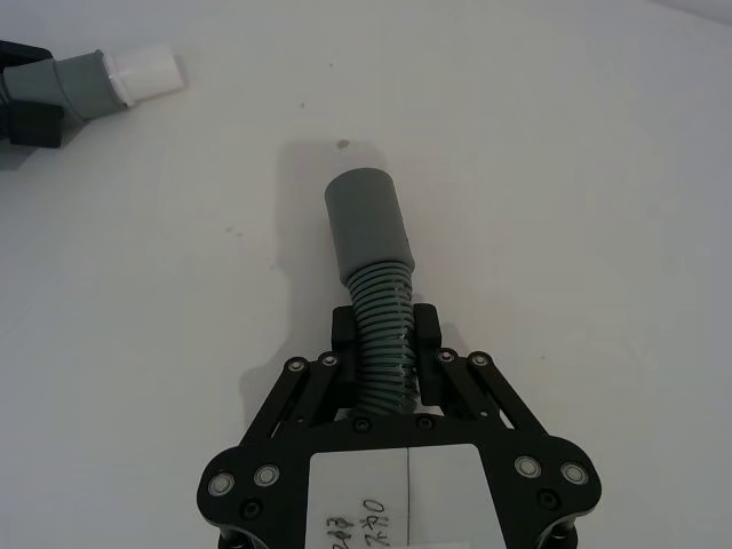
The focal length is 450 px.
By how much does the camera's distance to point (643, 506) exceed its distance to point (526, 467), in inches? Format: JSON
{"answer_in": 1.3}
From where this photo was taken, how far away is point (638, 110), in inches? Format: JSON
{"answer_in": 7.4}
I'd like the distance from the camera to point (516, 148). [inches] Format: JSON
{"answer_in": 7.1}
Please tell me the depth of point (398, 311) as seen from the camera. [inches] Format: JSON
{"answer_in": 6.1}
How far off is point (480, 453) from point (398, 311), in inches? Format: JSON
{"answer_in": 2.3}
